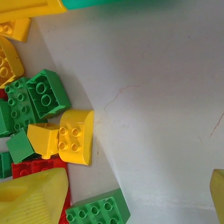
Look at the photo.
Current distance from fingertips to the yellow lego near (77,138)? Report lengths in mm. Reply in plain English.
Distance from the fingertips to the yellow lego near (77,138): 120 millimeters.
